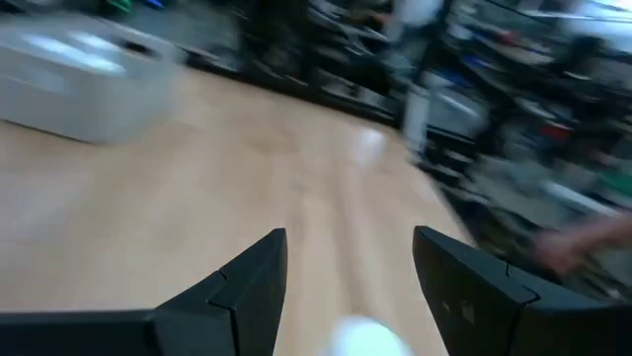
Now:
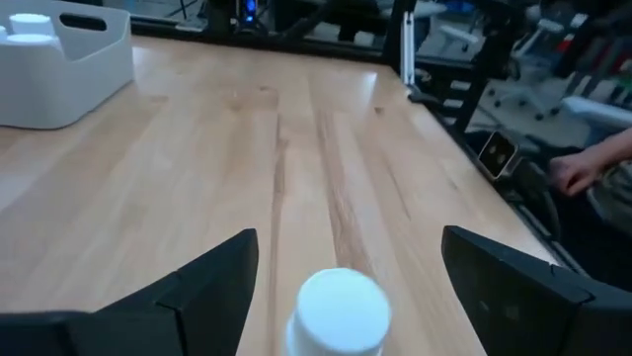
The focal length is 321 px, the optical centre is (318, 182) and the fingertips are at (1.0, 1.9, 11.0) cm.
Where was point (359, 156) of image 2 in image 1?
[366, 211]
